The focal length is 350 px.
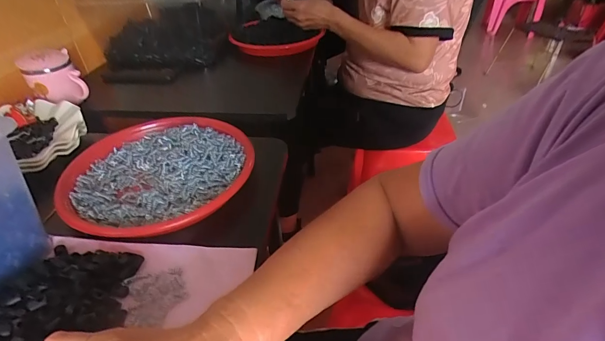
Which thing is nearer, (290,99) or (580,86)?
(580,86)

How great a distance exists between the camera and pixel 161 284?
33.9cm

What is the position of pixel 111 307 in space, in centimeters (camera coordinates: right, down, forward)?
(-17.3, 12.4, 31.8)

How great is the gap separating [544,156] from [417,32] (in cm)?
58.2

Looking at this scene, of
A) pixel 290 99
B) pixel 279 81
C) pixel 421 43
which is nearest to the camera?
pixel 421 43

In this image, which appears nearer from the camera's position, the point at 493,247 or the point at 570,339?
the point at 570,339

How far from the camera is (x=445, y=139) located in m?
0.995

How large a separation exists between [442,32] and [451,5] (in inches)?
2.26

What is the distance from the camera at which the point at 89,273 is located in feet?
1.070

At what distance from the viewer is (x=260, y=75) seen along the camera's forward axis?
0.894m

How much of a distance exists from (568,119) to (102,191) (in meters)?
0.477

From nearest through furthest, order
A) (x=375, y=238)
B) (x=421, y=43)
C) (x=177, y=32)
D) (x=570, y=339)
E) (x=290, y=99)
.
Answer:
(x=570, y=339) → (x=375, y=238) → (x=421, y=43) → (x=177, y=32) → (x=290, y=99)

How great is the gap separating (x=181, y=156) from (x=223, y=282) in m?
0.198

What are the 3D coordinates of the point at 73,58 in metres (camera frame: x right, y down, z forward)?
(-0.497, -0.243, 0.759)

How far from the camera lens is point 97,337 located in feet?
0.742

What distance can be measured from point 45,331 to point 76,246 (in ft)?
0.379

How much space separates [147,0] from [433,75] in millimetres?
757

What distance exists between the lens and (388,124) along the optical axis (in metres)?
0.936

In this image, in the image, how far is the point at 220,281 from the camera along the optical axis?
0.341m

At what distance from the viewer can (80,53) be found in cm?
75.6

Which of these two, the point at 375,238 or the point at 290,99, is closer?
the point at 375,238

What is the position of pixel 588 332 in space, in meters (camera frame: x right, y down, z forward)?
(0.133, 0.075, 0.162)

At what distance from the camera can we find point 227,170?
17.91 inches
